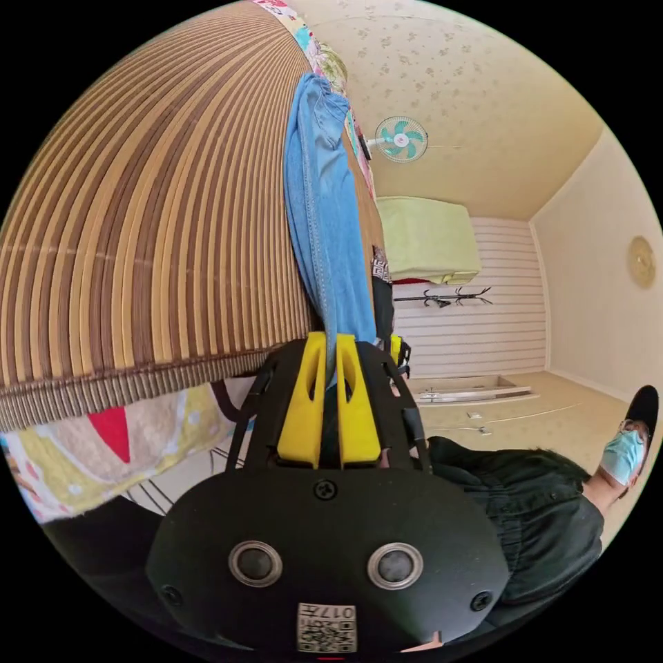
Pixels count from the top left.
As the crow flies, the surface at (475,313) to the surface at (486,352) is 0.57 m.
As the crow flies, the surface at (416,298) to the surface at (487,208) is 1.62 m.
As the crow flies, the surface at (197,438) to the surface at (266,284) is 0.12 m.
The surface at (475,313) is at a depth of 2.16 m.
